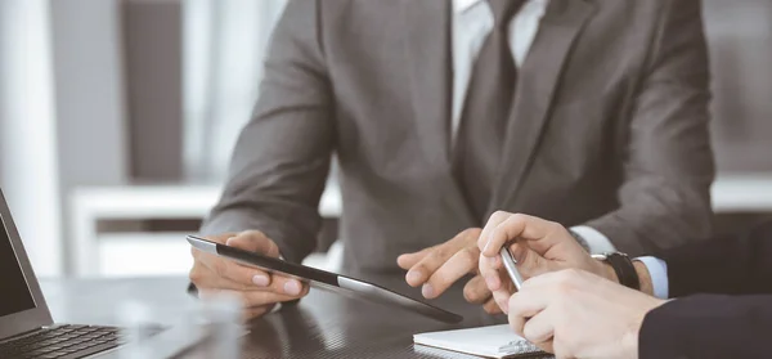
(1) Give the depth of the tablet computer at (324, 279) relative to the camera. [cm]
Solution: 129.9 cm from the camera.
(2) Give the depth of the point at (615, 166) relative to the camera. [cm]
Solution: 179.8 cm from the camera.
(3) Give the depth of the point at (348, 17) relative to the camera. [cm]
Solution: 181.8 cm from the camera.
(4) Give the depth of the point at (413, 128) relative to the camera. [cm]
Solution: 177.8 cm from the camera.
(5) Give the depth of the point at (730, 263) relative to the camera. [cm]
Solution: 145.7 cm from the camera.
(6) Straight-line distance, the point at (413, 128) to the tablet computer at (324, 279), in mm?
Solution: 506 mm or so.
